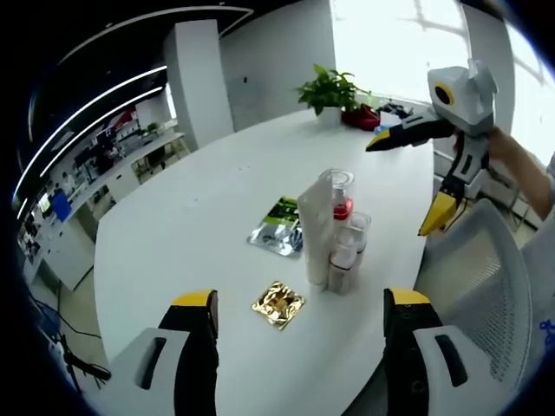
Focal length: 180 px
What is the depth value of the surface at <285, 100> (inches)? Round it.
95 in
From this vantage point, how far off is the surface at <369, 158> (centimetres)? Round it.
61 cm
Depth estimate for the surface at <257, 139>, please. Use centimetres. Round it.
91 cm
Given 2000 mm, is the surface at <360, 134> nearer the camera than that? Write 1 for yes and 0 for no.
1
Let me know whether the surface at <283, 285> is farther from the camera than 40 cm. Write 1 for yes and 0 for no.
0
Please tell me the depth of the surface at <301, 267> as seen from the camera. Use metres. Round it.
0.31 m
